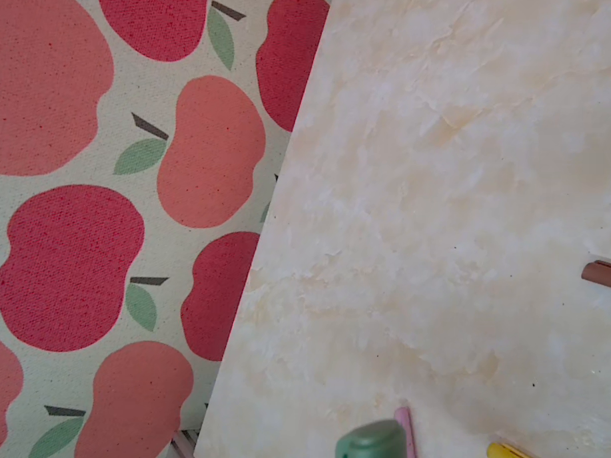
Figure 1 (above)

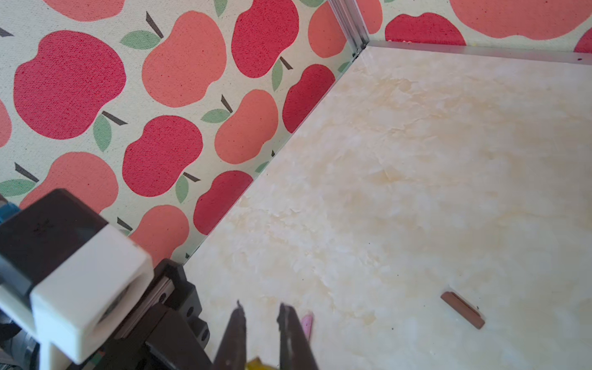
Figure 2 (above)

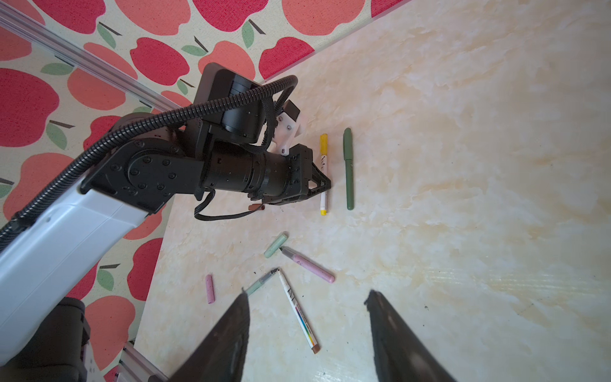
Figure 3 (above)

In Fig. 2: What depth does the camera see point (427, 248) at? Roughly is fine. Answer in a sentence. The range from the camera to point (427, 248) is 0.41 metres.
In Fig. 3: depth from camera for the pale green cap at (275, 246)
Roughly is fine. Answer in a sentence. The estimated depth of the pale green cap at (275, 246) from the camera is 0.40 metres.
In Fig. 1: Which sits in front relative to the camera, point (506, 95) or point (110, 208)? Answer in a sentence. Between point (506, 95) and point (110, 208), the lens is nearest to point (506, 95).
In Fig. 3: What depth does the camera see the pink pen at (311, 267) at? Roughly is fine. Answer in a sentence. Along the camera's viewing axis, the pink pen at (311, 267) is 0.35 metres out.
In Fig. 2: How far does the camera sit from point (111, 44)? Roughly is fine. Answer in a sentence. Point (111, 44) sits 0.44 metres from the camera.
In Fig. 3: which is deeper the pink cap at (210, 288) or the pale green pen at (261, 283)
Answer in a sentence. Between the pink cap at (210, 288) and the pale green pen at (261, 283), the greater distance from the camera belongs to the pink cap.
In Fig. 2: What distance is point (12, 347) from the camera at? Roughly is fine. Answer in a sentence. The camera is separated from point (12, 347) by 0.15 metres.
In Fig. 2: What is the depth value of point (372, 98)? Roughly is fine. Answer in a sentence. In camera coordinates, point (372, 98) has a depth of 0.60 metres.
